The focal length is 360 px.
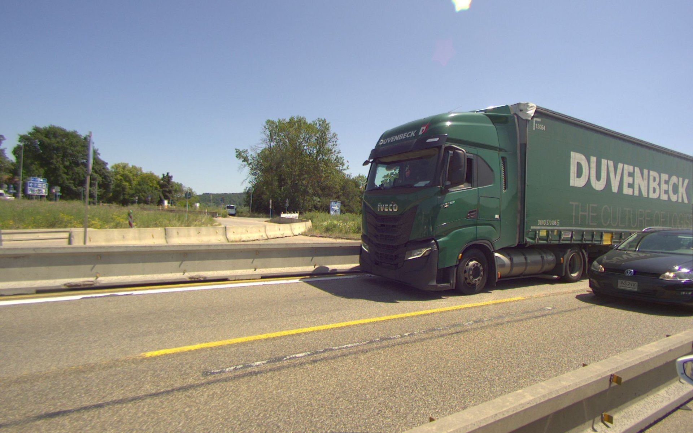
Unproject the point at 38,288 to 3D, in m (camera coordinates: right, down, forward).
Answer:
(-5.51, 1.18, 6.29)

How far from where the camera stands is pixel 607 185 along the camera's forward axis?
33.0 ft

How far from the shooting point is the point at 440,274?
22.8ft

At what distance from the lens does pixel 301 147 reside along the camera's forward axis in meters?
67.9

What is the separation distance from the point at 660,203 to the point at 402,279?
32.8ft

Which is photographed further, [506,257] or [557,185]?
[557,185]

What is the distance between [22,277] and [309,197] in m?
58.5

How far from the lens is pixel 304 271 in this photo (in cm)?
895

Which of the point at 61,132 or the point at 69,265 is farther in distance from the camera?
the point at 61,132

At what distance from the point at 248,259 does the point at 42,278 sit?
3.64 meters

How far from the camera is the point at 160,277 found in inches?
282

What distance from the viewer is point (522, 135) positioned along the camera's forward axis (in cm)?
805

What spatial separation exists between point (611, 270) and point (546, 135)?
3.22 m

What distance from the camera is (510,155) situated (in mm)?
7926

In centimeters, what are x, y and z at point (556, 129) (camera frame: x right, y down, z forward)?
(502, -209, 863)

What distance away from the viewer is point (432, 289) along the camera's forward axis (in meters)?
7.43

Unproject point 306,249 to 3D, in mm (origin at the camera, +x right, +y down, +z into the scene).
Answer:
(-1052, 715, 8832)

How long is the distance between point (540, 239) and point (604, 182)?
136 inches

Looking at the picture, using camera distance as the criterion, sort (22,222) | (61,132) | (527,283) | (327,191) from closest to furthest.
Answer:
(527,283), (22,222), (327,191), (61,132)

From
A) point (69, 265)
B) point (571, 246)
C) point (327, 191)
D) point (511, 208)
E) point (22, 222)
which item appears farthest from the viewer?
point (327, 191)

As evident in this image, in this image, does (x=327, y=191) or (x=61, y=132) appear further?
(x=61, y=132)

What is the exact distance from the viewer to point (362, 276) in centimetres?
883

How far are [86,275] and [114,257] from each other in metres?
0.53
